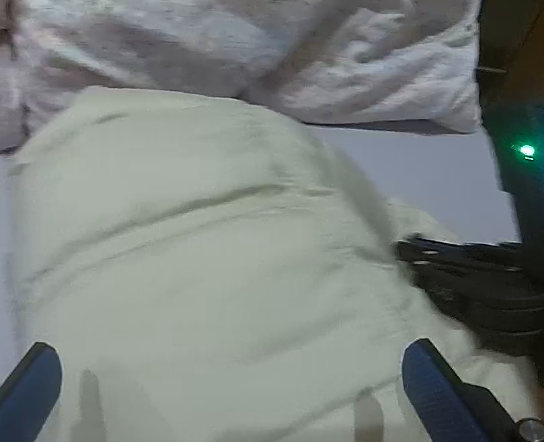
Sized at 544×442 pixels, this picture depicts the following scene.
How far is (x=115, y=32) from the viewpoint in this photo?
303mm

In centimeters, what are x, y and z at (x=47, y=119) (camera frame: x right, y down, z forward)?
(-19.7, -9.2, 32.0)

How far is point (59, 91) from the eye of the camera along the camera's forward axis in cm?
31.1

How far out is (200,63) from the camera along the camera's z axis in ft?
1.149

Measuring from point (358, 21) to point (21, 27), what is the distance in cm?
32.9

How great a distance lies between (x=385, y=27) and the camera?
0.402 m

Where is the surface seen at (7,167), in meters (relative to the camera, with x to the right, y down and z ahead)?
(-0.235, -0.050, 0.313)

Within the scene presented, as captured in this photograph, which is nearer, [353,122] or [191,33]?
[191,33]

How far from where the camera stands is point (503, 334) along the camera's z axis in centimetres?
15.7

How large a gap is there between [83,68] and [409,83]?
1.167ft

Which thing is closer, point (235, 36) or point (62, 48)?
point (62, 48)

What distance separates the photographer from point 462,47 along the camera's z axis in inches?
19.48

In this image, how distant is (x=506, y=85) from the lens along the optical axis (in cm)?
128.3

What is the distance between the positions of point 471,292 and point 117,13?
1.056 feet

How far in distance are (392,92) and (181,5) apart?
256mm

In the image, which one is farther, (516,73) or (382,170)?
(516,73)

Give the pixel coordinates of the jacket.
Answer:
[210,278]

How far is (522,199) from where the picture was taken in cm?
15.5
